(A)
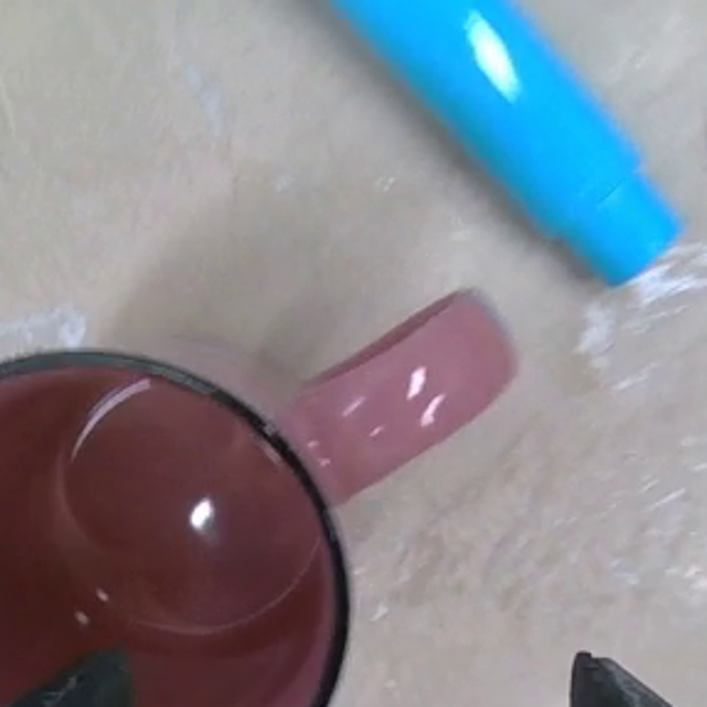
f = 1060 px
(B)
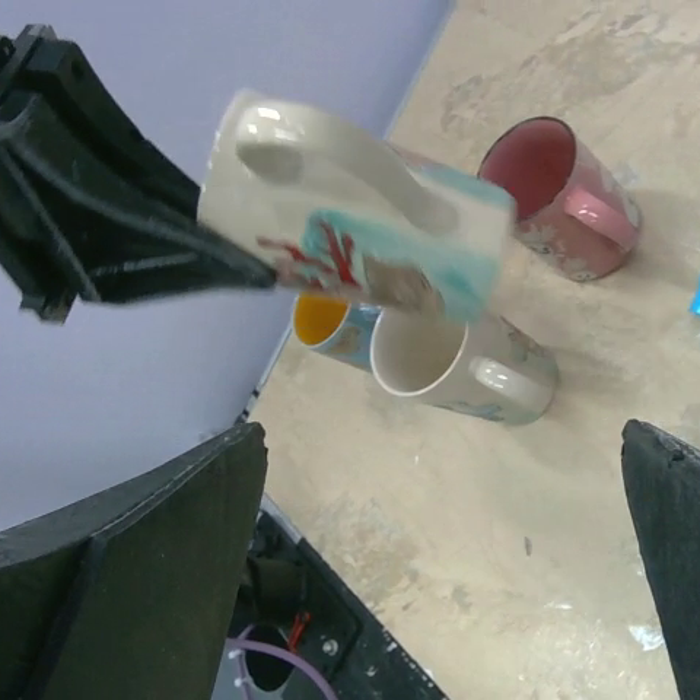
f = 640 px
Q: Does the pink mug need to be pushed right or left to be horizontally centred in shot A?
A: right
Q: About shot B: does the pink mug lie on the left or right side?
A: right
